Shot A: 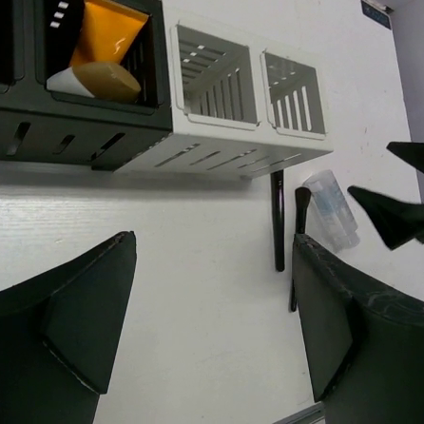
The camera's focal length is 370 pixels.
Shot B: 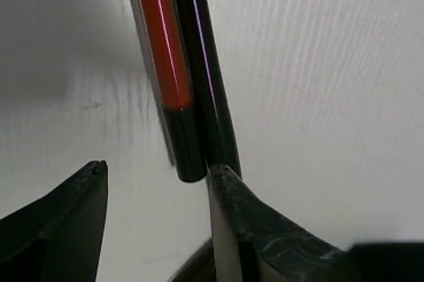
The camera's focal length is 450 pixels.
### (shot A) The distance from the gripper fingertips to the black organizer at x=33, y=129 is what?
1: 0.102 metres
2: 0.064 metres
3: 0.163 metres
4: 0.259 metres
3

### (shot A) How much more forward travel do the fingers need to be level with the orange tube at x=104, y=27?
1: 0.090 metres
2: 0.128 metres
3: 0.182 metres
3

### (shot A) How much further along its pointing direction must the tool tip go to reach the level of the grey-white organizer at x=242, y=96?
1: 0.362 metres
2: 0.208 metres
2

